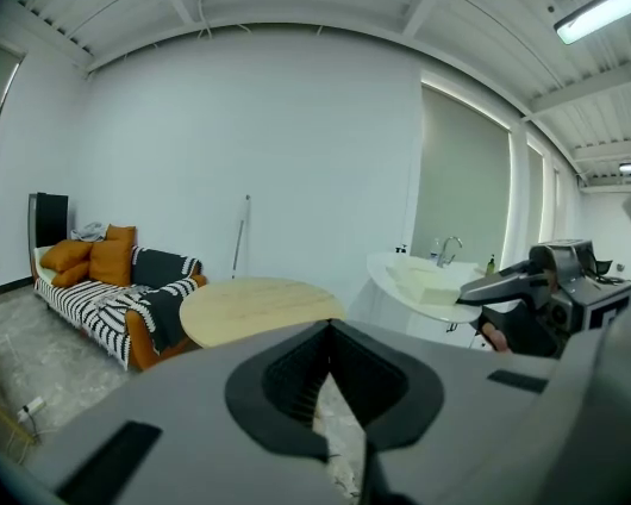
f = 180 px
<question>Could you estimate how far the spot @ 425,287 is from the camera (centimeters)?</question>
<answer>About 16.7 cm from the camera.</answer>
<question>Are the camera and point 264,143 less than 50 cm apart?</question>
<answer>no</answer>
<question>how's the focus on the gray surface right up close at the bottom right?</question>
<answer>Soft and blurry</answer>
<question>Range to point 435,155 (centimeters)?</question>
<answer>Looks like 118.2 cm.</answer>
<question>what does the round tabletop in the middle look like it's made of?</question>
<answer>Light wood or wood-look laminate</answer>
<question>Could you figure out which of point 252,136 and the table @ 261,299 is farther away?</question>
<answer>The farther one is point 252,136.</answer>
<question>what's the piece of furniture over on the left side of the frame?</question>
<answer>It's a sofa with a black and white patterned throw on it.</answer>
